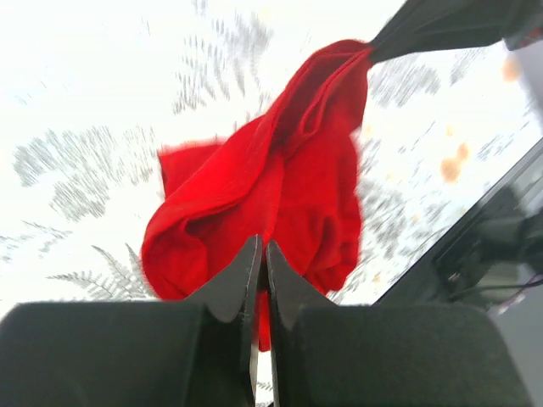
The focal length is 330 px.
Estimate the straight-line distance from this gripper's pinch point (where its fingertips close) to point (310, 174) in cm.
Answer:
13.3

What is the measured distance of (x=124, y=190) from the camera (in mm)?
309

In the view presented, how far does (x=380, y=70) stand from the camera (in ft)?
1.411

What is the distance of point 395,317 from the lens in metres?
0.033

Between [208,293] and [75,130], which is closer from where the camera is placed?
[208,293]

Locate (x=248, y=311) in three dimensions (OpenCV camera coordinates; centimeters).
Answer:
(-0.4, 2.3, 7.3)

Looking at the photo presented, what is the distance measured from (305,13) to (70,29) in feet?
0.836

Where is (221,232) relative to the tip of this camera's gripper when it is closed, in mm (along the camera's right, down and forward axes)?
(-28, -1, 71)

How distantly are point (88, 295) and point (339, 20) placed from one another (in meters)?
0.418

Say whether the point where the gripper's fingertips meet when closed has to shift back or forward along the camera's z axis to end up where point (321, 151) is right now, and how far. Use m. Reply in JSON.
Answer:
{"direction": "forward", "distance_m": 0.114}

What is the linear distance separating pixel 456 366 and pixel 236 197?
0.185 metres

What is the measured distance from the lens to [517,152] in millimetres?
517

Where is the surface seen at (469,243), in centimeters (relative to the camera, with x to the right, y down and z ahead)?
(28.0, 5.1, 45.1)

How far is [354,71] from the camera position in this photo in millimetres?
234

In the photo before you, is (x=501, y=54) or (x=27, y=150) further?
(x=501, y=54)

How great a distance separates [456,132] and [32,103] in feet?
1.676

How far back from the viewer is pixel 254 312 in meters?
0.076

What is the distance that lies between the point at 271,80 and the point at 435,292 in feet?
1.114

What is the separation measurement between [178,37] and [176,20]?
0.060 ft

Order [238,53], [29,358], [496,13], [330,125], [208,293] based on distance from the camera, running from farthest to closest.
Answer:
[238,53], [330,125], [496,13], [208,293], [29,358]

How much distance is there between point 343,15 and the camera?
416 millimetres

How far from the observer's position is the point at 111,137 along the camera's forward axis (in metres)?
0.309

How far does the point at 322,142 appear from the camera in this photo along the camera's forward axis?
260 millimetres

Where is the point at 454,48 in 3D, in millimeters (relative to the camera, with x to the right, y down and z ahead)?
(126, -105, 218)

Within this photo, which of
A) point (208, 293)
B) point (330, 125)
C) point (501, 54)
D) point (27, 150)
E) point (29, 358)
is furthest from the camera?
point (501, 54)

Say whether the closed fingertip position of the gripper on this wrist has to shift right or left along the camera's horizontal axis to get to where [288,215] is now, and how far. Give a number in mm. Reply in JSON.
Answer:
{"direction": "right", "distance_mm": 21}

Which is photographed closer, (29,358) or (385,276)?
(29,358)
